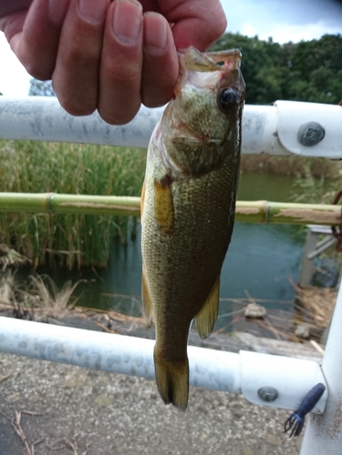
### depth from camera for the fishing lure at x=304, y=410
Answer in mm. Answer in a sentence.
The range from the camera to the fishing lure at x=304, y=410 is 516 mm.

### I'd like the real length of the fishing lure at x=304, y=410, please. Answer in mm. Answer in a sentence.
Physically, the fishing lure at x=304, y=410 is about 55 mm in length.

